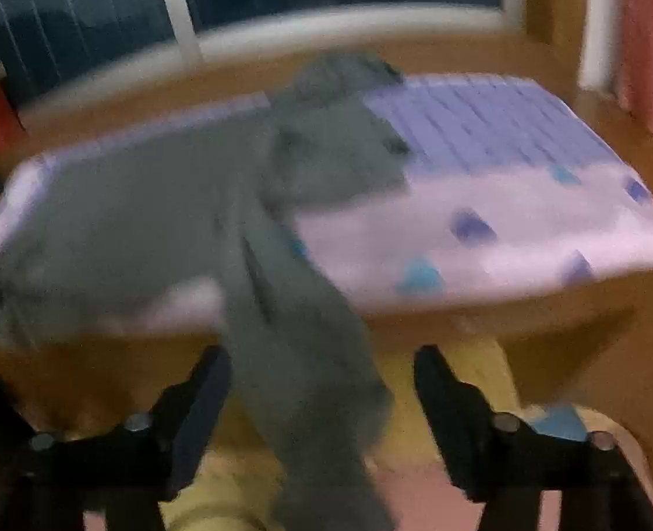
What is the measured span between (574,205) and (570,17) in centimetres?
45.1

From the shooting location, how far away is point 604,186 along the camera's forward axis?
0.361 metres

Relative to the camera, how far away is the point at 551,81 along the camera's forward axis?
0.553m

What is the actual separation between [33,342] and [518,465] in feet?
1.603

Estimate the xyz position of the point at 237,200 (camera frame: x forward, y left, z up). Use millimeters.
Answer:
(404, 103, 76)

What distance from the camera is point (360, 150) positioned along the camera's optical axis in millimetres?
424

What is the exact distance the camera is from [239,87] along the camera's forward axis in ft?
1.877

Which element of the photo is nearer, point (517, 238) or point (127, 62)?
point (517, 238)

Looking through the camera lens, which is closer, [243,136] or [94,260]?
[94,260]

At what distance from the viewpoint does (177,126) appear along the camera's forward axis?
60.4cm

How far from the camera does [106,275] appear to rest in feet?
1.184

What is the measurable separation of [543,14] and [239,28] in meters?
0.624

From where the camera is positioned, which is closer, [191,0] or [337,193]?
[337,193]

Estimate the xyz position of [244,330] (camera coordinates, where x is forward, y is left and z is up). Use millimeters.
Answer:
(305, 71, -57)

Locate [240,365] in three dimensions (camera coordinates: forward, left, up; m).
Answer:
(0.291, 0.073, -0.086)

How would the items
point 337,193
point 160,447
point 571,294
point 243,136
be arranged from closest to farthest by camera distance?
point 160,447, point 571,294, point 337,193, point 243,136

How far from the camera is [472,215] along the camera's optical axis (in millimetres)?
356

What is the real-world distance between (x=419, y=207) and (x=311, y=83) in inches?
12.62

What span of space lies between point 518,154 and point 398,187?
19.6 cm

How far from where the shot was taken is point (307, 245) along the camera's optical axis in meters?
0.349

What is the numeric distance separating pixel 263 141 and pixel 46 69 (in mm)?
685

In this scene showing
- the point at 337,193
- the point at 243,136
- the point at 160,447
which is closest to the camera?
the point at 160,447

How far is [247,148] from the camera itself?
1.584 feet
